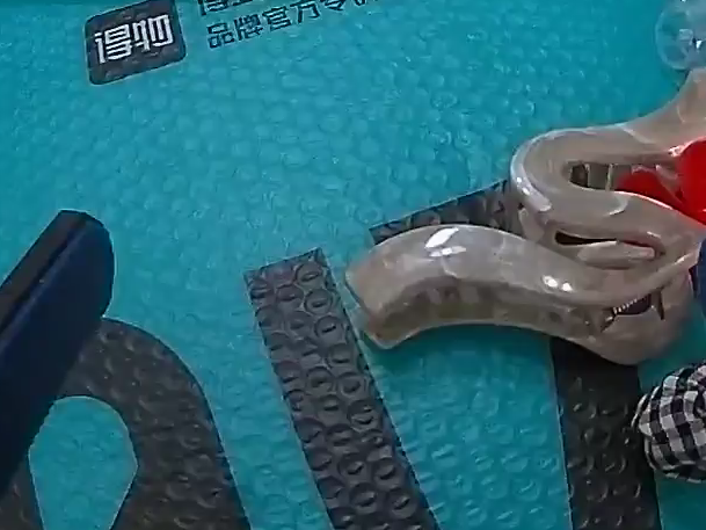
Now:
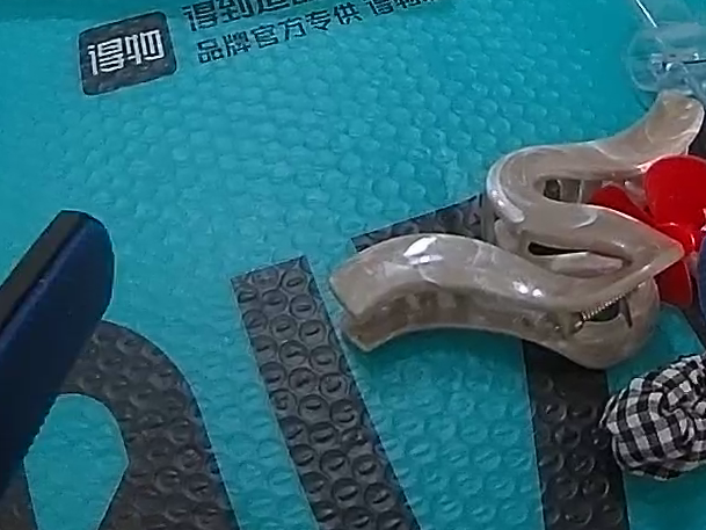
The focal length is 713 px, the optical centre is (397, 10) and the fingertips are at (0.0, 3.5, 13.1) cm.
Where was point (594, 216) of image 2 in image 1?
[624, 203]
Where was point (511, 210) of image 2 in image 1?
[537, 198]
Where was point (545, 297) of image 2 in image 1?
[574, 291]
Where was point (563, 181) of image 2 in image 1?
[592, 166]
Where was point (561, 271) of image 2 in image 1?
[590, 263]
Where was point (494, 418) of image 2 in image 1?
[520, 417]
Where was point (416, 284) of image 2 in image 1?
[438, 278]
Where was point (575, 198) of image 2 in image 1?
[604, 184]
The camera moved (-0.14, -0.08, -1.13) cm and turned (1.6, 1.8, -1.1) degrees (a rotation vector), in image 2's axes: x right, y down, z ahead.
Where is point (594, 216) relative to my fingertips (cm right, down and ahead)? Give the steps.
Match in image 1: (624, 203)
Lens distortion: noticeable, but triangulation still works here
Corrected for the turn = (624, 203) rotated by (-1.6, -1.8, 1.1) degrees = (597, 227)
Parallax in y = 227 - 216 = 11 px
Pixels from centre = 227 - 10 = 217 px
Depth = (focal length × move down - pixels from centre × move ahead) / parallax = (713 × (-0.08) - 217 × (-1.13)) / 11 = (-57.04 - (-245.21)) / 11 = 188.17 / 11 = 17.1 cm
Right of the camera ≈ 5.0 cm
Down from the camera ≈ 5.2 cm
Offset = (right, down, depth) - fingertips = (5.0, 5.2, 17.1) - (0.0, 3.5, 13.1) = (5.0, 1.7, 4.0) cm
Between the fingers? no
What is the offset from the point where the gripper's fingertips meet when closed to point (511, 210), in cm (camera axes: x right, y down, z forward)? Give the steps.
Match in image 1: (537, 198)
Lens distortion: too large to triangulate
Depth by eye ≈ 18.2 cm
Right of the camera ≈ 3.0 cm
Down from the camera ≈ 5.3 cm
Offset = (right, down, depth) - fingertips = (3.0, 5.3, 18.2) - (0.0, 3.5, 13.1) = (3.0, 1.8, 5.1) cm
Between the fingers? no
